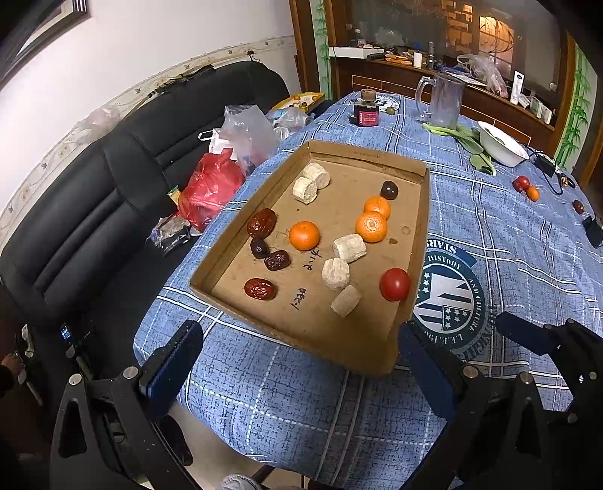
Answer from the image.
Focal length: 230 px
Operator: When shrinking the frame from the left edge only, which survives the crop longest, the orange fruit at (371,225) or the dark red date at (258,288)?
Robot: the orange fruit
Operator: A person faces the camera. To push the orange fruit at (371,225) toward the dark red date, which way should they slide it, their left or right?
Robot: right
